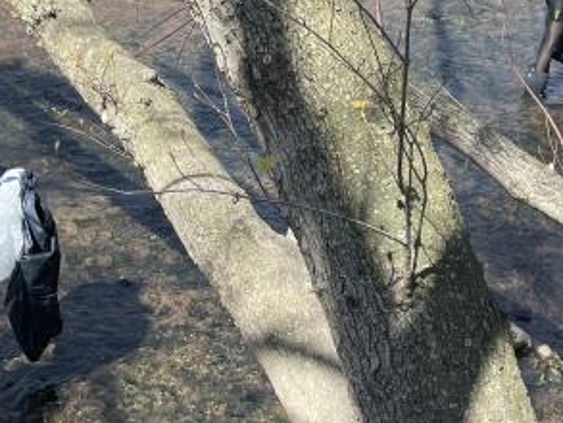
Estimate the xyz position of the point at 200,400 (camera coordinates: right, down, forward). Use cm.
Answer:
(-41, 97, 569)

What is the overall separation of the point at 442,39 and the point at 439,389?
8781 mm

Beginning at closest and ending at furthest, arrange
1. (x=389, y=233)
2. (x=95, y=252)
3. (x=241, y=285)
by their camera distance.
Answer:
(x=389, y=233)
(x=241, y=285)
(x=95, y=252)

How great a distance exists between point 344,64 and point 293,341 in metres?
1.26

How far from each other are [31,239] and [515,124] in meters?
5.10

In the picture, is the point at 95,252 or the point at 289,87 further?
the point at 95,252

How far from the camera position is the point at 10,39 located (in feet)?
33.3

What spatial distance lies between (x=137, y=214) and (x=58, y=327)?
2041 millimetres

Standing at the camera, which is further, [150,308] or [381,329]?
[150,308]

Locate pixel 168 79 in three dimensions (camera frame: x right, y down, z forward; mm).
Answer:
(-966, -1120, 9482)

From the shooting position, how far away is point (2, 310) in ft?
21.0

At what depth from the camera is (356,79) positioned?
2.57 m

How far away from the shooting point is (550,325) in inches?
262

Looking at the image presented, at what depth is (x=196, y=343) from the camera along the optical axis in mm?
6182

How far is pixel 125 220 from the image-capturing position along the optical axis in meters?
7.39

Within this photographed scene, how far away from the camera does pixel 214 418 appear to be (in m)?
5.57

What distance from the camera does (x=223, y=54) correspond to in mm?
2769

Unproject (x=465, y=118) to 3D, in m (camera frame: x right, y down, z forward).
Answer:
(0.66, -0.33, 4.08)

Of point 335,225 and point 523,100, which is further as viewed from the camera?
point 523,100

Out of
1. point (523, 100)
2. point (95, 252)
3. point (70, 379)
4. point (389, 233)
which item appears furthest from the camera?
point (523, 100)

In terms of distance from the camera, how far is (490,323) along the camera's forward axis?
2.64 meters

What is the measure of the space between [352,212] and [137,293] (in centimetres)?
421

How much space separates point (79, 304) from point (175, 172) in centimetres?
250
